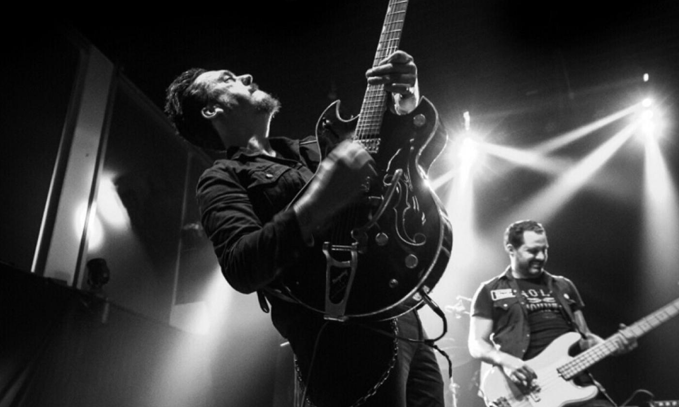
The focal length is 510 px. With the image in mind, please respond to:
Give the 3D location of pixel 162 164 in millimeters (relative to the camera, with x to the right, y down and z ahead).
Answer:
(-2577, -567, 7376)

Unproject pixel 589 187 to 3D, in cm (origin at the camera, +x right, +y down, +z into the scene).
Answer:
(395, -25, 800)

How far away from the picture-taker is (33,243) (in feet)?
16.2

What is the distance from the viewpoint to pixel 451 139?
8.16 meters

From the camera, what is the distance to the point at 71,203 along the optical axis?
5.47 metres

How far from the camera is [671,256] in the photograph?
741 centimetres

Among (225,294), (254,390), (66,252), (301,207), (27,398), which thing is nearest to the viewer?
(301,207)

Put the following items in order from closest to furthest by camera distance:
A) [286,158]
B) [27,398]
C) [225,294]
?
[286,158]
[27,398]
[225,294]

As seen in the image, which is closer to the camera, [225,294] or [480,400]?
[480,400]

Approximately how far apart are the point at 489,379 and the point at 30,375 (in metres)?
3.64

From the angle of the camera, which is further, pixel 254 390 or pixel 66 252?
pixel 254 390

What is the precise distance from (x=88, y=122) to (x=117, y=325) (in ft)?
7.80

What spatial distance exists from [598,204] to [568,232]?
626 mm

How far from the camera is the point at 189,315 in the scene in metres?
7.44

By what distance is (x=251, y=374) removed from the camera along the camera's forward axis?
6.51 meters

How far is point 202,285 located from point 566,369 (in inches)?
208

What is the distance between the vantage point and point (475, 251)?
28.7ft

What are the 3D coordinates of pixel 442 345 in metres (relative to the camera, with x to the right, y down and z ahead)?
(1.24, 1.71, 6.11)

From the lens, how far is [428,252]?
1.34 meters

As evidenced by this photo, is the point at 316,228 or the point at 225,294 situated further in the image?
the point at 225,294

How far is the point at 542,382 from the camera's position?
3.78 meters

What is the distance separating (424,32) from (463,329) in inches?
147

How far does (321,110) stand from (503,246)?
3858 millimetres
